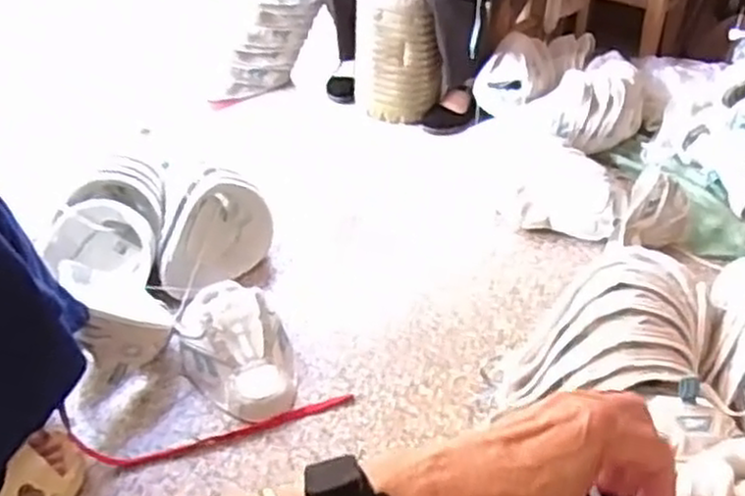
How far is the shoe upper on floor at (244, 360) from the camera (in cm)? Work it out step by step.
Endpoints: (237, 282), (237, 420)
True span ~ 19.6 cm
Apparent span = 420 - 282 = 138 px
Focal length ~ 740 px
Depth = focal length * true span / apparent span = 740 * 19.6 / 138 = 105.1 cm
